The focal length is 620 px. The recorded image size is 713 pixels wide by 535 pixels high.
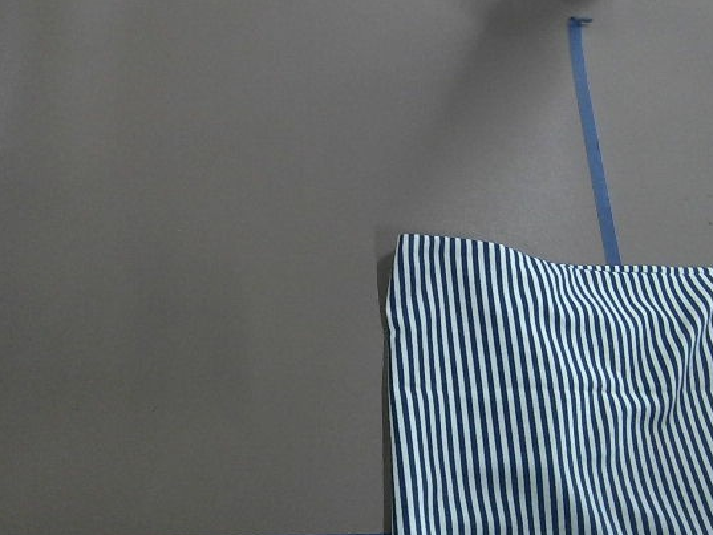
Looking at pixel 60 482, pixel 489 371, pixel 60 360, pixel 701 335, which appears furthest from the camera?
pixel 701 335

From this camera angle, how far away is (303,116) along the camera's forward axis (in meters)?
0.387

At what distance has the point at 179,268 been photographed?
1.115ft

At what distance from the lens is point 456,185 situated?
38.5 centimetres

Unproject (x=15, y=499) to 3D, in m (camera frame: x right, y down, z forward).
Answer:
(-0.160, 0.109, 0.288)

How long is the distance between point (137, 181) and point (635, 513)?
12.89 inches

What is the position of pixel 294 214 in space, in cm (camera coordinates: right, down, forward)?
(-3.6, -3.1, 36.2)

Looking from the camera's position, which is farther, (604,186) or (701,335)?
(604,186)

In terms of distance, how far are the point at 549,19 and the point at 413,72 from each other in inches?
4.59

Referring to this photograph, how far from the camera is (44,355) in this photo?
31.4 centimetres

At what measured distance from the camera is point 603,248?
384mm

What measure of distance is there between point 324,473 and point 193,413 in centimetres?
7.3

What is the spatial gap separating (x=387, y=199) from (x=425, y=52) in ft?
0.384

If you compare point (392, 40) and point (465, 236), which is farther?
point (392, 40)

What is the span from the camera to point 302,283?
1.136 feet

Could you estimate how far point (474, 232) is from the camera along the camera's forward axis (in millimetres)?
374

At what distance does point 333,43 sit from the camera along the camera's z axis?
411 millimetres

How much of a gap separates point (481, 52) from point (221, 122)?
18.5 centimetres

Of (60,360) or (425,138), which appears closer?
(60,360)

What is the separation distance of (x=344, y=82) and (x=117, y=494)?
0.273 metres

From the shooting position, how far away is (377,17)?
1.393ft

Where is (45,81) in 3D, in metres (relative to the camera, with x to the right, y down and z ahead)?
(-0.186, -0.111, 0.372)

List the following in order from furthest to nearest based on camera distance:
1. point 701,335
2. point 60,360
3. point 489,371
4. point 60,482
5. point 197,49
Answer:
point 197,49, point 701,335, point 489,371, point 60,360, point 60,482
